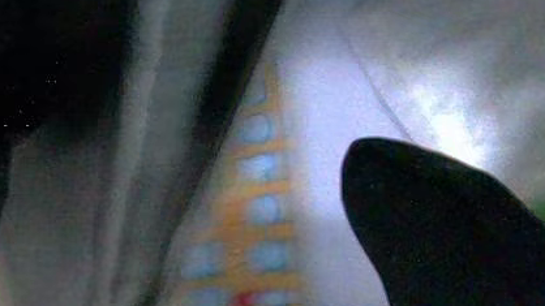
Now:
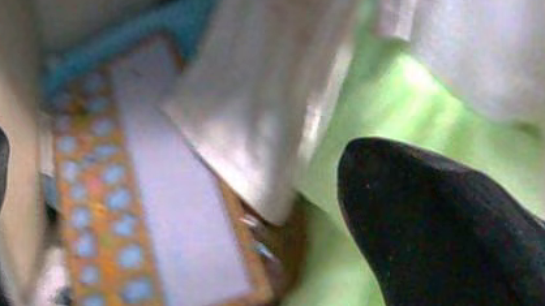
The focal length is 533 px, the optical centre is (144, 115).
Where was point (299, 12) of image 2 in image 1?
out of view
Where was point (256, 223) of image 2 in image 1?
hidden
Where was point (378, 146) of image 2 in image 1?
on the gripper
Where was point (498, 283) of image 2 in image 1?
on the gripper
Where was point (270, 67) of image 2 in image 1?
out of view
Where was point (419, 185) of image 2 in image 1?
on the gripper
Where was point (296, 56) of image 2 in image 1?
out of view
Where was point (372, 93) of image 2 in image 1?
out of view
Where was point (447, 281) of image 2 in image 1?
on the gripper
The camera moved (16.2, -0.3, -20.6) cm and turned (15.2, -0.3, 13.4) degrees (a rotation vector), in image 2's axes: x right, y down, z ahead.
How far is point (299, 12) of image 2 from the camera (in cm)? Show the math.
Match in image 1: out of view, so can't triangulate
Depth ≈ 50.9 cm
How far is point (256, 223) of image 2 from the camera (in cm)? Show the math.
Match in image 1: hidden, so can't triangulate
Depth ≈ 56.7 cm
